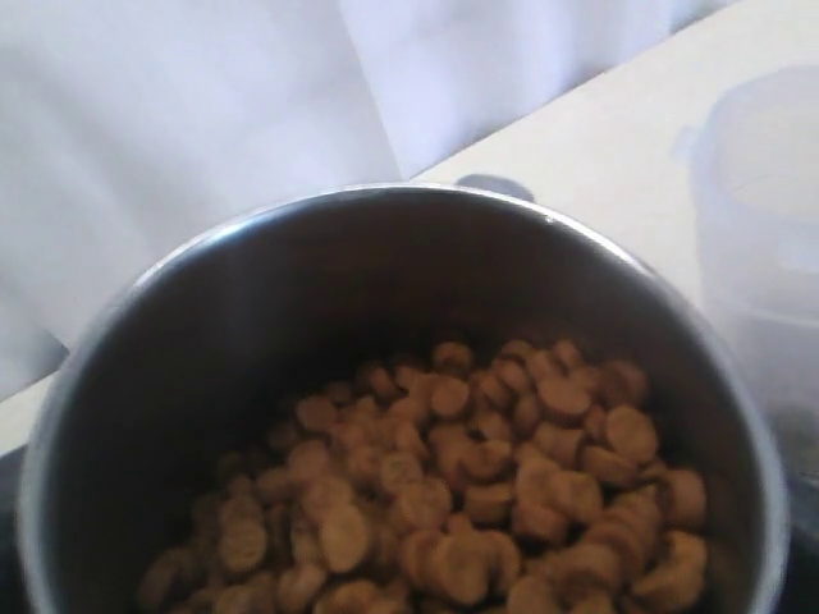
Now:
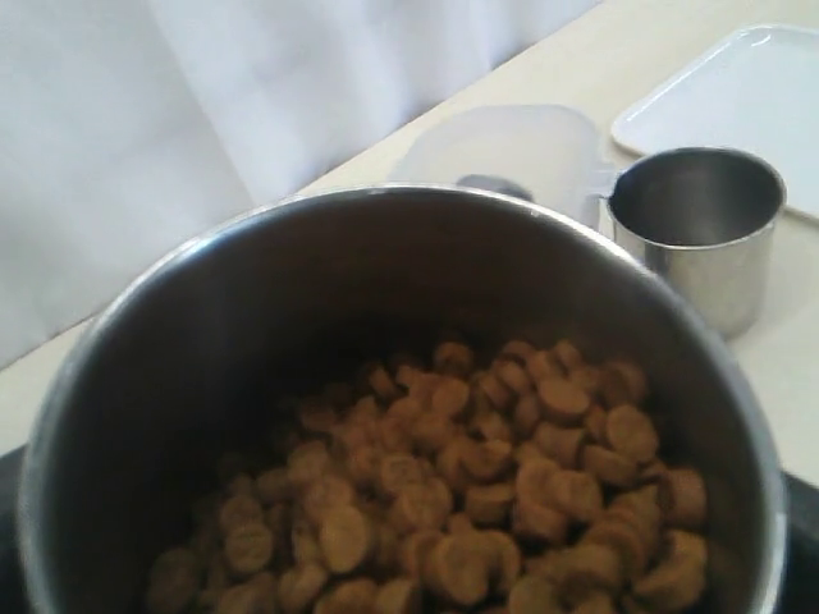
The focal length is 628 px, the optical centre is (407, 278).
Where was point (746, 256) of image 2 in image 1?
out of view
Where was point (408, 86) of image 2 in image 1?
[579, 46]
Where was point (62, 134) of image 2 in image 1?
[217, 84]
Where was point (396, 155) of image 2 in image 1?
[558, 125]
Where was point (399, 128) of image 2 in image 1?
[561, 94]
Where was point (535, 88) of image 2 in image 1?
[730, 55]
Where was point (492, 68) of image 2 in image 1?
[673, 29]
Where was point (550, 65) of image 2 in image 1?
[747, 28]
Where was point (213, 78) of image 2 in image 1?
[375, 28]
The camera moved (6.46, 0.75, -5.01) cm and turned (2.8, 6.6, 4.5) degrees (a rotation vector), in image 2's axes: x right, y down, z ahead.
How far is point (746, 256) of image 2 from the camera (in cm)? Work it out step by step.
Same point in image 1: out of view, so can't triangulate
Depth ≈ 30.7 cm
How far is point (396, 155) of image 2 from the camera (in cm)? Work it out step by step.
Same point in image 1: (558, 125)
Lens distortion: small
With the camera's turn undone = (558, 125) rotated by (-2.8, -6.6, -4.5) degrees = (471, 152)
Shift in x = 471 - 396 = 75 px
Pixels from centre = 471 - 407 = 64 px
Depth = (focal length · move right - pixels from centre · move ahead) / shift = (628 · 6.46 - 64 · (-5.01)) / 75 = (4056.88 - (-320.64)) / 75 = 4377.52 / 75 = 58.4 cm
